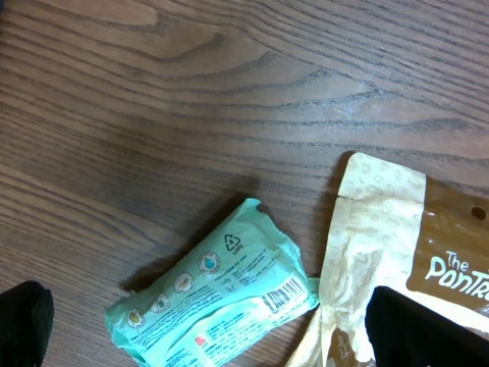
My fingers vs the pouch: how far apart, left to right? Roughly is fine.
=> Probably 11 cm to the right.
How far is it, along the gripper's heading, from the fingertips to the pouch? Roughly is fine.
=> Roughly 6 cm ahead of the tips.
